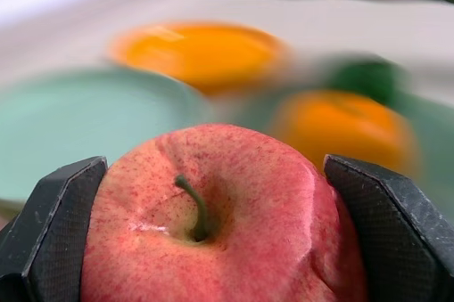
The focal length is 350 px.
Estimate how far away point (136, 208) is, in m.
0.09
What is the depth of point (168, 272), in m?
0.07
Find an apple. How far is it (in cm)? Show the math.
Pixel: (222, 243)
Opposite edges: (87, 236), (356, 236)
Apparent span = 356 − 87 = 269 px
Physical span ≈ 6.0 cm
Depth = focal length × physical span ÷ apparent span = 350 × 6.0 ÷ 269 = 7.8 cm
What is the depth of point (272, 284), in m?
0.06
